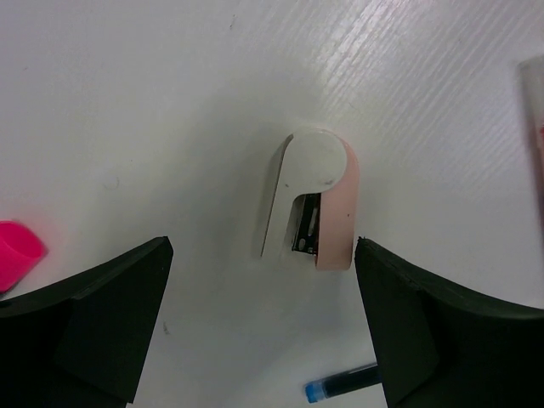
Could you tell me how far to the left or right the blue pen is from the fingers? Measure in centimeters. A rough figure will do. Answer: right by 6 cm
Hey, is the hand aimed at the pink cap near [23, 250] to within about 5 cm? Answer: no
